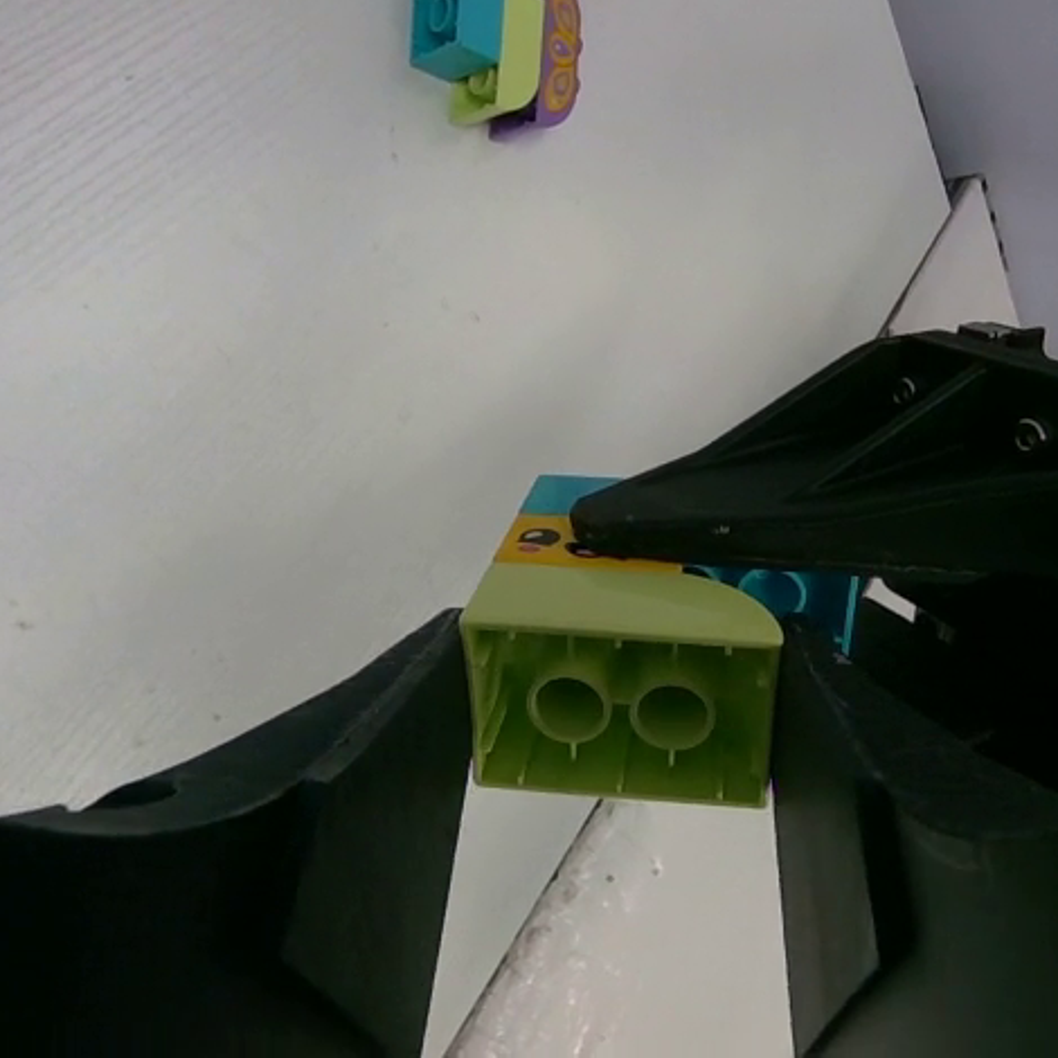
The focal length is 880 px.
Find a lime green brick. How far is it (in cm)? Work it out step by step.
Location: (624, 685)
Endpoints: (609, 796), (625, 573)
Size in the image = sqrt((625 - 609)^2 + (796 - 573)^2) = 224 px
True size ≈ 3.5 cm
Distance from the camera = focal length * true size / size in the image = 880 * 3.5 / 224 = 13.8 cm
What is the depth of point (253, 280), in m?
0.296
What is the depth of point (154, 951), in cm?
5.7
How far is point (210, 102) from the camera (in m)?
0.280
